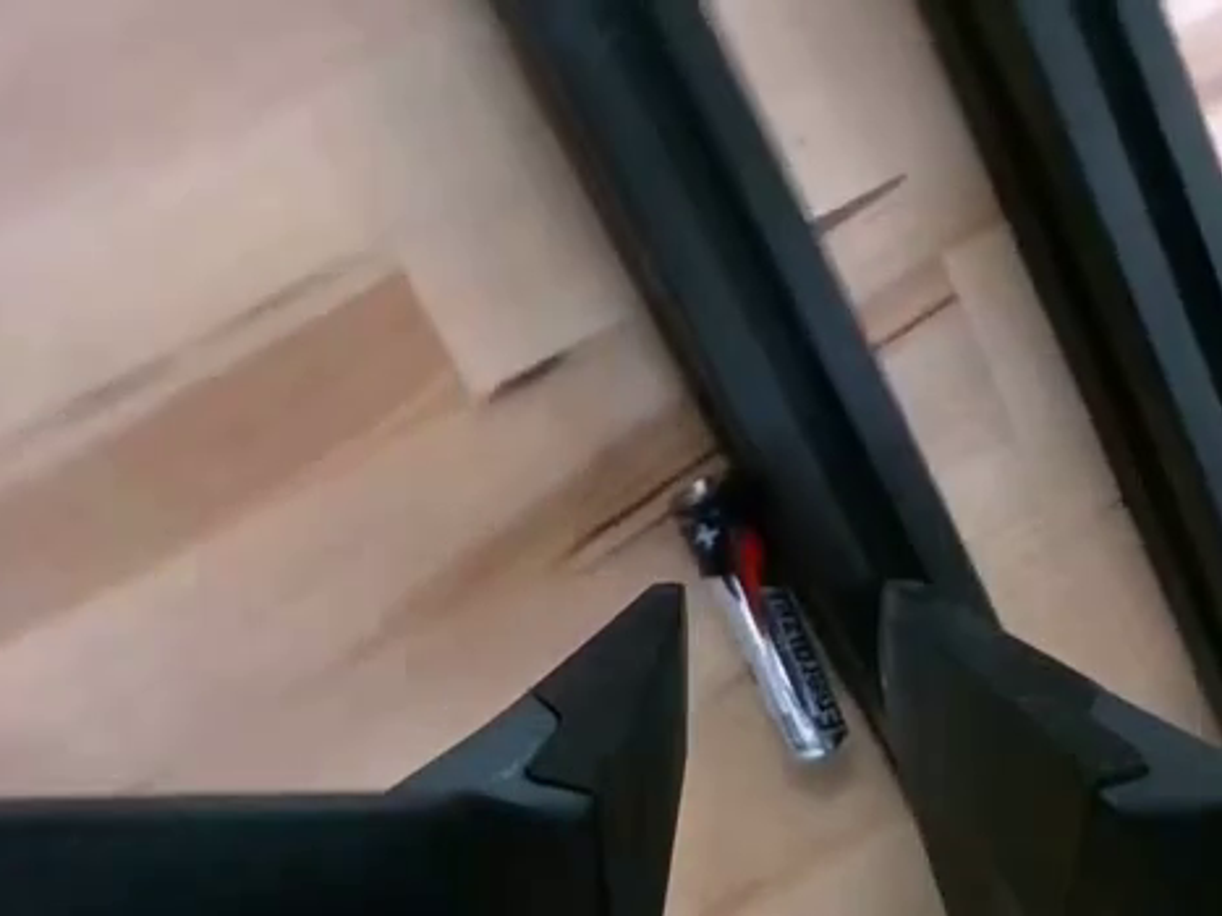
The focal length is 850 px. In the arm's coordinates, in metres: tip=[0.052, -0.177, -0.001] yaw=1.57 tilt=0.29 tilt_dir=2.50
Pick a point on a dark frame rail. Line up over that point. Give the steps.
Dark frame rail: at (752, 393)
Going straight down, the gripper lands at: (769, 587)
Offset right in the image ≈ -0.005 m
Offset up in the image ≈ 0.028 m
Image right, in the arm's axes = (cos(yaw), sin(yaw)) = (cos(1.57), sin(1.57)) = (0.001, 1.000)
Image up, in the arm's axes = (-sin(yaw), cos(yaw)) = (-1.000, 0.001)
Move = offset right · image right + offset up · image up = -0.005 · (0.001, 1.000) + 0.028 · (-1.000, 0.001) = (-0.028, -0.005) m
Goal = tip + move = (0.052, -0.177) + (-0.028, -0.005) = (0.024, -0.182) m
Length of the move = √((-0.028)² + (-0.005)²) = 0.028 m
Lined up to begin with (within 0.02 m)? 0.028 ≥ 0.02, so no
